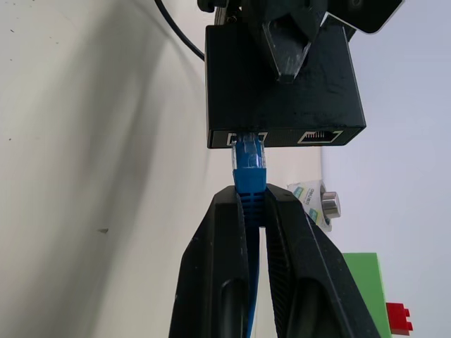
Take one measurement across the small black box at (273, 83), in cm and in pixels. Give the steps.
Real size ≈ 5.6 cm
Opposite edges: (206, 85), (356, 82)
Size in pixels = √((356 − 206)² + (85 − 82)²) = 150 px
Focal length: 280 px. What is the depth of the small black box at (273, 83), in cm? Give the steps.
Distance = focal length × real size ÷ size in pixels = 280 × 5.6 ÷ 150 = 10.5 cm
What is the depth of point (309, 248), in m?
0.064
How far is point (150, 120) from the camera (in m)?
0.217
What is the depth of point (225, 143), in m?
0.101
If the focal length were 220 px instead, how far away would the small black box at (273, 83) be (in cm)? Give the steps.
Distance = focal length × real size ÷ size in pixels = 220 × 5.6 ÷ 150 = 8.2 cm
